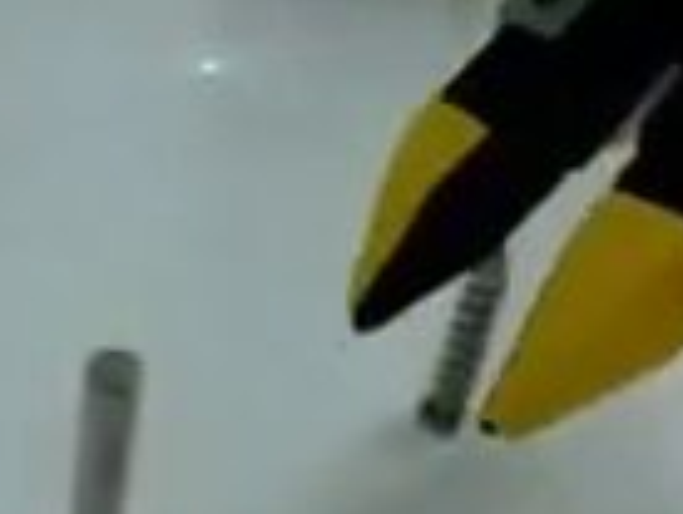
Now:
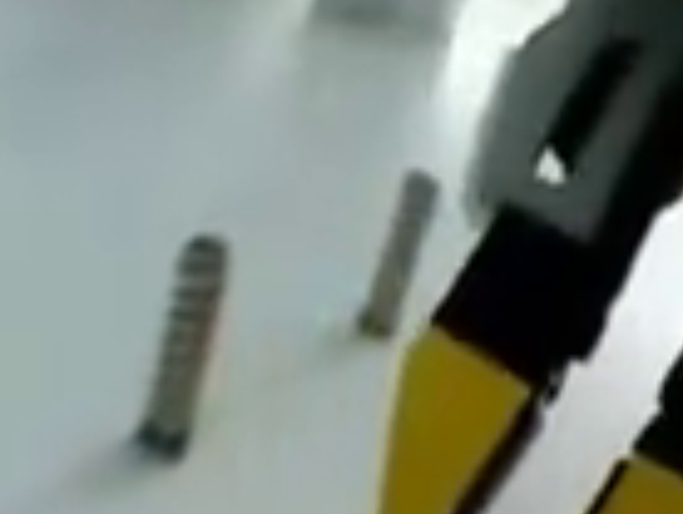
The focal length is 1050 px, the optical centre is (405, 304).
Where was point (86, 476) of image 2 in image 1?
[372, 452]
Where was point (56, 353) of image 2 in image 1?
[342, 350]
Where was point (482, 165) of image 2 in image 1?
moved
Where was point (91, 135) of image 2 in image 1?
[357, 165]
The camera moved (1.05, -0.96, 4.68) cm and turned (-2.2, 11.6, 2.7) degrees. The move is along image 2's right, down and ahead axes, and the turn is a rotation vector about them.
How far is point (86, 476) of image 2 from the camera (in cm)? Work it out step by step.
Match in image 1: (372, 452)
Lens distortion: too large to triangulate
Depth: about 24.9 cm
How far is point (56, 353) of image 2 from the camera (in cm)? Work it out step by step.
Match in image 1: (342, 350)
Lens distortion: too large to triangulate
Depth: about 29.4 cm
